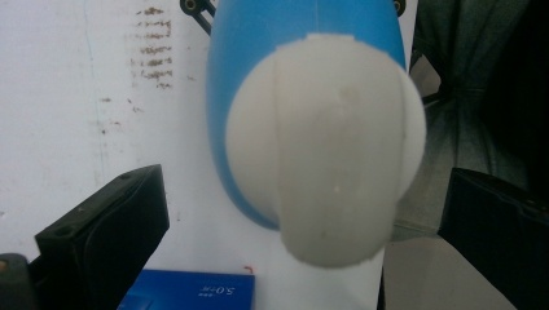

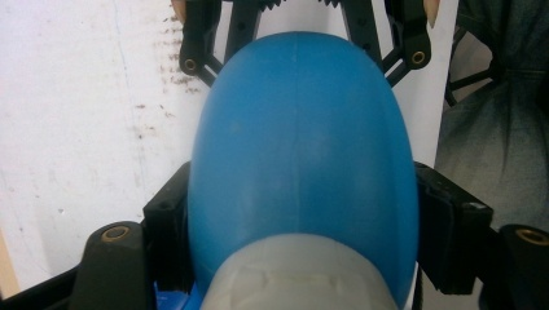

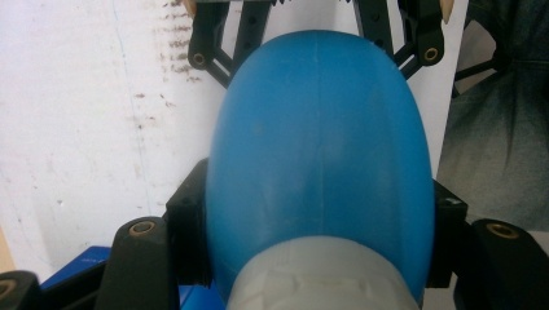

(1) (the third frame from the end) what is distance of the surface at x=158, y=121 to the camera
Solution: ~27.3 centimetres
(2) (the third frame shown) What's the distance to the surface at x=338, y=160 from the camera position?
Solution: ~6.4 centimetres
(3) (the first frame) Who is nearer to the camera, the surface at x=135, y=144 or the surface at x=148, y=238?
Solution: the surface at x=148, y=238
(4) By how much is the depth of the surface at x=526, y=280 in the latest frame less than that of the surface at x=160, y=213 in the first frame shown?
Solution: 3.3 centimetres
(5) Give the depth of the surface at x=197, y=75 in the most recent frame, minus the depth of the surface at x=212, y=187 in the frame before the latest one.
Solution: 19.3 centimetres
